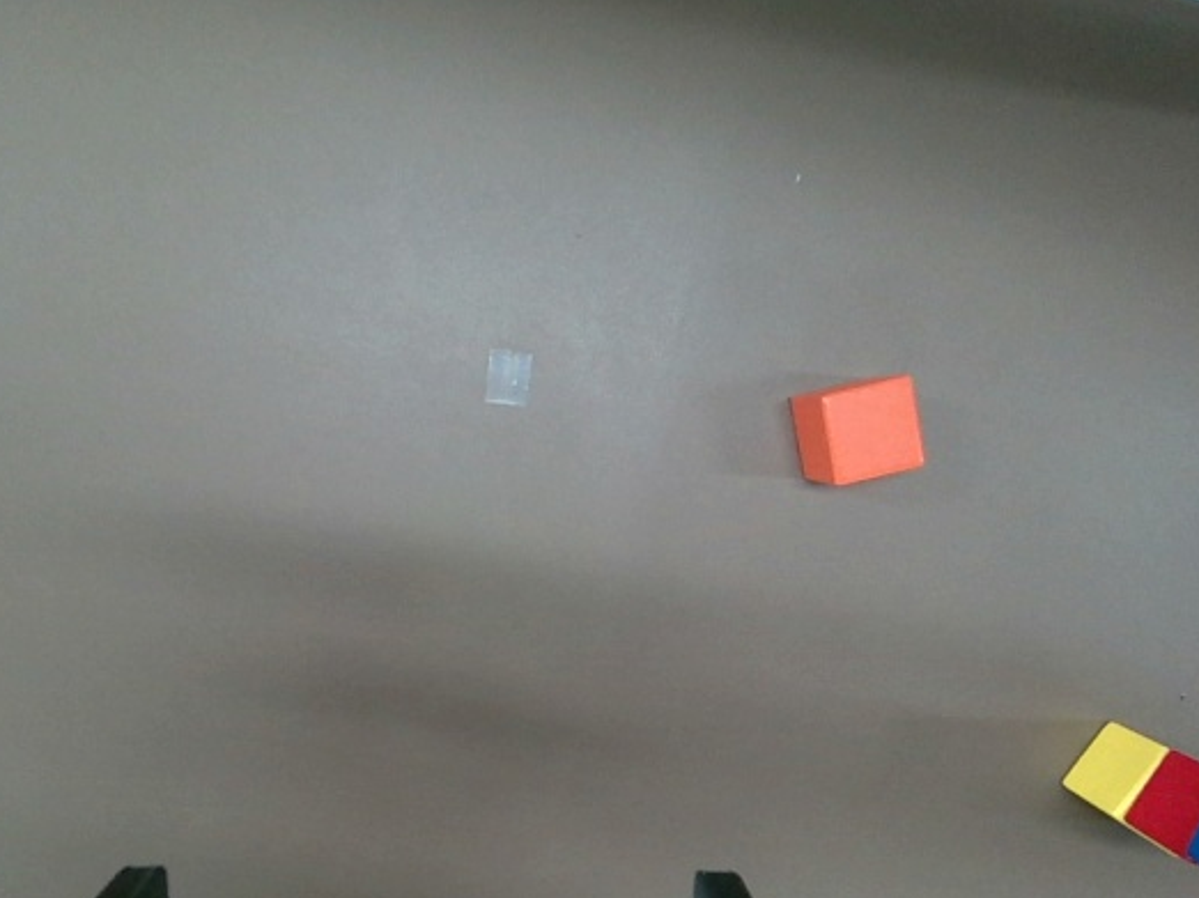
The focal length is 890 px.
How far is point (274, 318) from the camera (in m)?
0.496
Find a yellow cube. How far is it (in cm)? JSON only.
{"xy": [1117, 763], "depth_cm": 51.9}
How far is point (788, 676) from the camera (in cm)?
53.7
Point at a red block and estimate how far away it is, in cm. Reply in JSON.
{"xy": [1174, 802], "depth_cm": 48.0}
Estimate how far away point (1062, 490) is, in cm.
51.9
